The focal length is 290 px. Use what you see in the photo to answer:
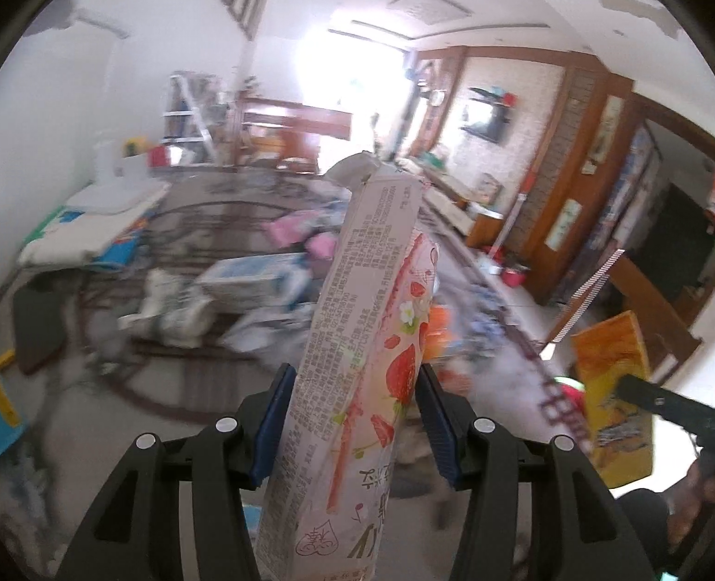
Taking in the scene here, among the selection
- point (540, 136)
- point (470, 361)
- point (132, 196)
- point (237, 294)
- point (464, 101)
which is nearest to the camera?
point (237, 294)

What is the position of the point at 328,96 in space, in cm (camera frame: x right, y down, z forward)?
(-49.0, -330.1, 401.5)

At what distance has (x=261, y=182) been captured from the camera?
0.61 meters

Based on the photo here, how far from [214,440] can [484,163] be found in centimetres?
346.0

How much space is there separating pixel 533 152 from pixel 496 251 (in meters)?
1.11

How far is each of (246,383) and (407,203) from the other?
0.708 feet

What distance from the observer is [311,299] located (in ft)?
0.91

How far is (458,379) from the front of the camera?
0.689ft

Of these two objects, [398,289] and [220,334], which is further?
[220,334]

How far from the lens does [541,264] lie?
2.13 m

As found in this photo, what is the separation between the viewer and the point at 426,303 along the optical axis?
10.5 cm

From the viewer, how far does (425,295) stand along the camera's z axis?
10.5 cm

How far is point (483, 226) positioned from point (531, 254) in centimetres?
53.6

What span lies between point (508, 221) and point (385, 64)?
387.1cm

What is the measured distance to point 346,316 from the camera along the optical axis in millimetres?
80

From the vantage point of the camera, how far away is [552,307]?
2210 mm

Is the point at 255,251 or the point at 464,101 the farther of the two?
the point at 464,101

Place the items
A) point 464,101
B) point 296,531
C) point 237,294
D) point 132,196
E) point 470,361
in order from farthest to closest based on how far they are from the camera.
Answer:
point 464,101 > point 132,196 > point 470,361 > point 237,294 > point 296,531

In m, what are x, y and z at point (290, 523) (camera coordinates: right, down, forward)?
(-0.021, 0.074, 0.066)

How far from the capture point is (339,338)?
0.255 ft

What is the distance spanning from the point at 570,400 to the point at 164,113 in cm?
141.6

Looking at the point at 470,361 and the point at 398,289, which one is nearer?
the point at 398,289

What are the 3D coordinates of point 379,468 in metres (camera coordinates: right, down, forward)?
(0.007, 0.056, 0.078)
